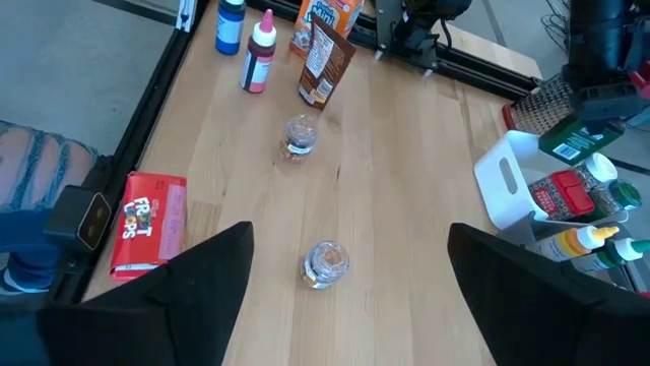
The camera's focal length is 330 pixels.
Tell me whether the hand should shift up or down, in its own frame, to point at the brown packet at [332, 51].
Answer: Up
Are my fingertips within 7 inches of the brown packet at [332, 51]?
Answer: No
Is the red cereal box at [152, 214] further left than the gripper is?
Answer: Yes
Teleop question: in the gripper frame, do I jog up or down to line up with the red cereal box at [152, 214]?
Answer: Down
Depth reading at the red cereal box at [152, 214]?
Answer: 8.7 inches
